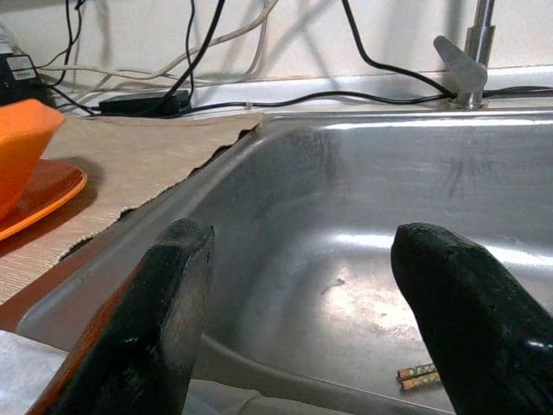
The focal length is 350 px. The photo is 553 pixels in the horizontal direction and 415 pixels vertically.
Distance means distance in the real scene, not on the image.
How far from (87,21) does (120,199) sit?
47.3cm

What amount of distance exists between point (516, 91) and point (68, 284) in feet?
1.695

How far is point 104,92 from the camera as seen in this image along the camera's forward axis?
24.01 inches

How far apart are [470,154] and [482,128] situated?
0.031 meters

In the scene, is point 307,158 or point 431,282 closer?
point 431,282

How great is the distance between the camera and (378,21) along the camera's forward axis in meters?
0.460

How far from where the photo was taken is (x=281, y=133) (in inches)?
16.19

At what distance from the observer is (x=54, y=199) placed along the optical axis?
0.231 meters

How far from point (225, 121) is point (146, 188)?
0.183 m

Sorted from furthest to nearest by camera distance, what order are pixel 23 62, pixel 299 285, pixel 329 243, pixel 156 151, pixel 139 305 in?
pixel 23 62, pixel 329 243, pixel 299 285, pixel 156 151, pixel 139 305

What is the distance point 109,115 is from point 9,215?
35.1 cm

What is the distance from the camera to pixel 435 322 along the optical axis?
8.2cm

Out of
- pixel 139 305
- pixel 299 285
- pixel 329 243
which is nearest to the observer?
pixel 139 305

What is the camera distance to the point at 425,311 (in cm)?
8.6

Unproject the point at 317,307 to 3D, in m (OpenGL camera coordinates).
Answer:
(0.045, -0.117, -0.390)

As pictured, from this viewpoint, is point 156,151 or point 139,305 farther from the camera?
point 156,151

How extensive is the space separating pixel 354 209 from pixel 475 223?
0.488 ft

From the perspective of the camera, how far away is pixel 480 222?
0.430 metres

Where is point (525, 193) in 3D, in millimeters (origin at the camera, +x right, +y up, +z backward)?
(288, 12, -401)

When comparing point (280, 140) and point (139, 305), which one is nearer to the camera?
point (139, 305)

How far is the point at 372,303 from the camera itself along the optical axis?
0.387 meters

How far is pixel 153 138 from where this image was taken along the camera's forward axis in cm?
41.9

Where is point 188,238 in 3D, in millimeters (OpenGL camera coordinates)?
(-21, -8, -84)
